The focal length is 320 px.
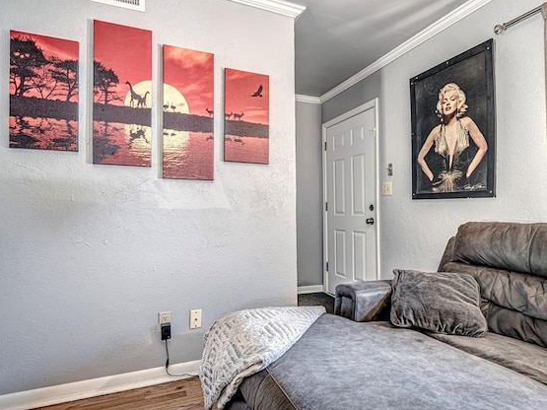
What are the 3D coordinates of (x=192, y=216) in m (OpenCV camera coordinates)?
(-0.50, 0.07, 2.01)

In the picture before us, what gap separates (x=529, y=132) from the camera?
72.9 inches

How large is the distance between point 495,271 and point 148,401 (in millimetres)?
1909

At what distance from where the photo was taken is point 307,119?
156 inches

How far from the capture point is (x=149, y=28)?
6.31 ft

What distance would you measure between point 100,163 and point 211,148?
24.6 inches

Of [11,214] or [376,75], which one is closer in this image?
[11,214]

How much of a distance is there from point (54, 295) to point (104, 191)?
23.4 inches

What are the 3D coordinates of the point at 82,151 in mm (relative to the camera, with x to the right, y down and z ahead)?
(-1037, -292, 1783)

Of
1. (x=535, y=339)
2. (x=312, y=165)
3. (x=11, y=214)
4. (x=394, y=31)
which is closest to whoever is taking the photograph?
(x=535, y=339)

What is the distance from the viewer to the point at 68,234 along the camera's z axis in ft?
5.76

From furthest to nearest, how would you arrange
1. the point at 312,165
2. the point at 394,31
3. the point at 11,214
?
the point at 312,165, the point at 394,31, the point at 11,214

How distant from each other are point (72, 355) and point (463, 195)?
2.58m

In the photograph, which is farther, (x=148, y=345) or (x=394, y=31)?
(x=394, y=31)

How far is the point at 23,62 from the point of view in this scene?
1676mm

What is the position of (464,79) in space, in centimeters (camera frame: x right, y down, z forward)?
(132, -87, 222)

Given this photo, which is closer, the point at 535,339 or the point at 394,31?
the point at 535,339

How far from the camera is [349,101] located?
349cm

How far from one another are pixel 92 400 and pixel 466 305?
1957mm

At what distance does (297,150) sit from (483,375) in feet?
10.3

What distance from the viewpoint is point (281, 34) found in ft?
7.42

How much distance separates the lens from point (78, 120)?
1765 mm

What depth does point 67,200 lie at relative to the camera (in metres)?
1.76
